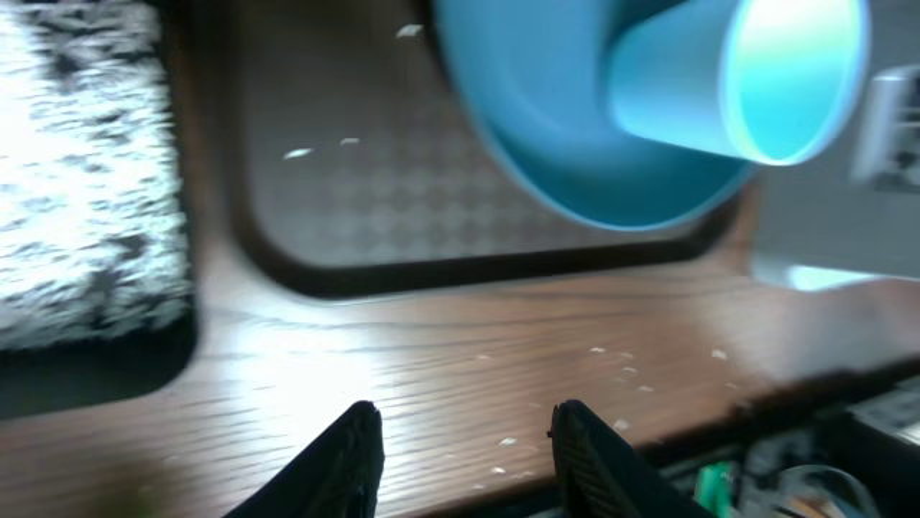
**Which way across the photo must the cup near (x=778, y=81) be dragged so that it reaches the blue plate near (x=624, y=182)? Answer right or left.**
Left.

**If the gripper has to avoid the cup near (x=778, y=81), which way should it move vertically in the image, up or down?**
Down.

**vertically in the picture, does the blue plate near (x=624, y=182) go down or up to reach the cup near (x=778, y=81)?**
Up.

